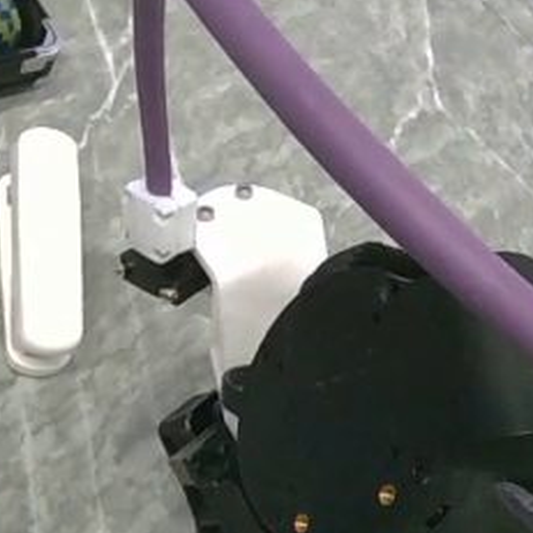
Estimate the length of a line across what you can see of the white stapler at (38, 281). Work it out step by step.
Actual span ≈ 11.1 cm
Edge pixels: (38, 128), (38, 374)
Apparent span = 374 − 128 = 246 px
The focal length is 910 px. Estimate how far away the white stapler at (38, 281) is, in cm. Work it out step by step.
Distance from the camera = focal length × actual span ÷ apparent span = 910 × 11.1 ÷ 246 = 41.1 cm
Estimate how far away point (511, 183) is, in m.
0.622
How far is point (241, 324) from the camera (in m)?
0.257
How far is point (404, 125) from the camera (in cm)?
59.9
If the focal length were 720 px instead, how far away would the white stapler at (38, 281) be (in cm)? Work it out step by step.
Distance from the camera = focal length × actual span ÷ apparent span = 720 × 11.1 ÷ 246 = 32.5 cm
